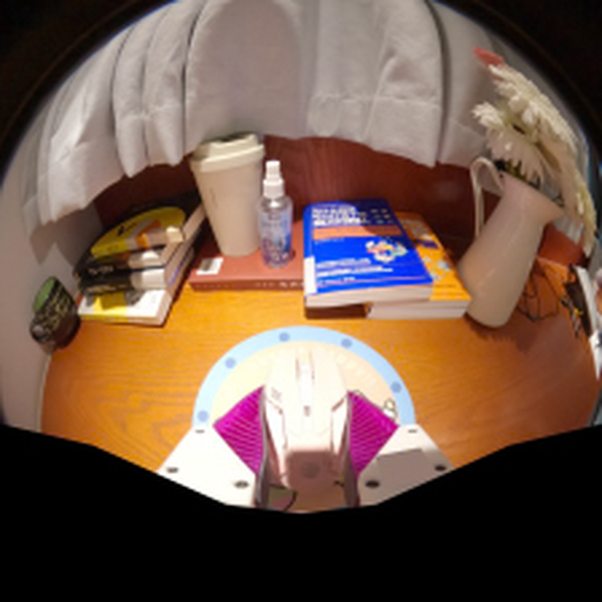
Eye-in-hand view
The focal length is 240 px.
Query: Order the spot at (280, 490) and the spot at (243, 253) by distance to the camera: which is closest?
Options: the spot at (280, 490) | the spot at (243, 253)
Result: the spot at (280, 490)
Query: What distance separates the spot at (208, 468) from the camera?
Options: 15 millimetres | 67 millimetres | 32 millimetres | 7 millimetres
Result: 67 millimetres
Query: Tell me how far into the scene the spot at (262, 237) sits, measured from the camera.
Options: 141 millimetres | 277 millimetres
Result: 277 millimetres
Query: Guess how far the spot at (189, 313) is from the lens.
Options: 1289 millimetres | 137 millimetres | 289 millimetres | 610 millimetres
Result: 289 millimetres
